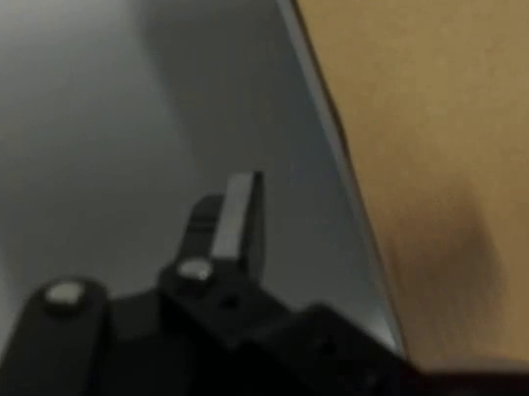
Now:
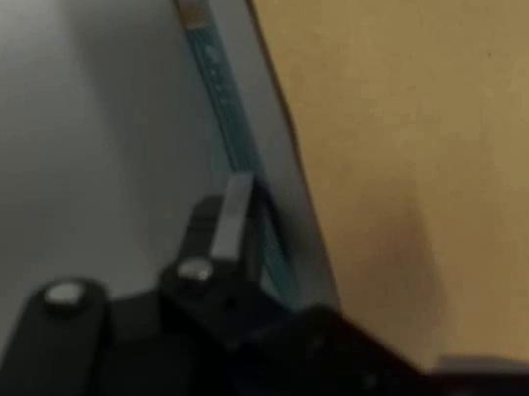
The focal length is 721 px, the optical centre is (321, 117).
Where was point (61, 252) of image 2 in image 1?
hidden
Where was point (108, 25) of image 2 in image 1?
[232, 5]
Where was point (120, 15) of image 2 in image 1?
out of view
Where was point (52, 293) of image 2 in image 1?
on the gripper
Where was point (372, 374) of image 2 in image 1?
on the gripper
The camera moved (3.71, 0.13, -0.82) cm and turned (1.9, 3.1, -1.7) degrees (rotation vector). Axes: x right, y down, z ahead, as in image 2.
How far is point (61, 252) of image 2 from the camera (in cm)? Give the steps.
In image 1: hidden, so can't triangulate
Depth ≈ 26.6 cm
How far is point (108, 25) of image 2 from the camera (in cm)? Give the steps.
In image 1: (232, 5)
Lens distortion: small
Without the rotation = (232, 5) rotated by (-1.9, -3.1, 1.7) degrees = (196, 25)
Disparity in x = 196 - 108 = 88 px
Pixels from centre = 196 - 321 = -125 px
Depth = (focal length × move right - pixels from centre × move ahead) / disparity = (721 × 3.71 - (-125) × (-0.82)) / 88 = (2674.91 - 102.5) / 88 = 2572.41 / 88 = 29.2 cm
